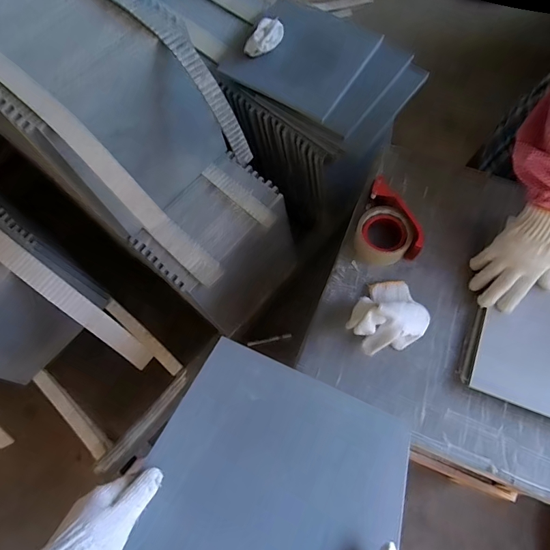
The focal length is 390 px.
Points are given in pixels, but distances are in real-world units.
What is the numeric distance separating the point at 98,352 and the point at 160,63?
0.811 metres

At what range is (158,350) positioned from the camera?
106.6 cm

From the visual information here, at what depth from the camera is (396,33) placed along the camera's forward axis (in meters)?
1.757

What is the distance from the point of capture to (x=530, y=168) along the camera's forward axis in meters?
0.541

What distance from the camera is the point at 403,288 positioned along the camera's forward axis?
0.633 m

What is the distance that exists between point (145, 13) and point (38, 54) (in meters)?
0.183

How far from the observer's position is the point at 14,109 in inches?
23.23

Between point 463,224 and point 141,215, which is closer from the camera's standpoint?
point 141,215

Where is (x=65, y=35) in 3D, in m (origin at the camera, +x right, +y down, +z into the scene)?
(-0.345, -0.395, 0.640)

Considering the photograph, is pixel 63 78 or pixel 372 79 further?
pixel 372 79

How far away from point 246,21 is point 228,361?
39.24 inches

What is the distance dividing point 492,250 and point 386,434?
331 millimetres

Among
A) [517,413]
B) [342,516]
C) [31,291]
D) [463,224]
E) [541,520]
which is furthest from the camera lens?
[541,520]

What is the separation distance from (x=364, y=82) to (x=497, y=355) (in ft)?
2.204

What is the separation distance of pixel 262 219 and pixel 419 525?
94.2 cm

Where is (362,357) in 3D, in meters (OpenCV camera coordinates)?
(0.136, 0.129, 0.609)

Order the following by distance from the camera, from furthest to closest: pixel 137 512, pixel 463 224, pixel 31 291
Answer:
pixel 31 291, pixel 463 224, pixel 137 512

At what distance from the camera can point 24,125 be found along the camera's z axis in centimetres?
58.0

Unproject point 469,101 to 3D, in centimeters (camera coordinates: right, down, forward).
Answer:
(71.0, -63.5, 142.1)

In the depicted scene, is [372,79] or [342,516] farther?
[372,79]

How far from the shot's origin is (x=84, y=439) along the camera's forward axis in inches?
39.39

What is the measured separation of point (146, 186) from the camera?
2.601 ft

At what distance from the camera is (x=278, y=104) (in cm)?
93.2
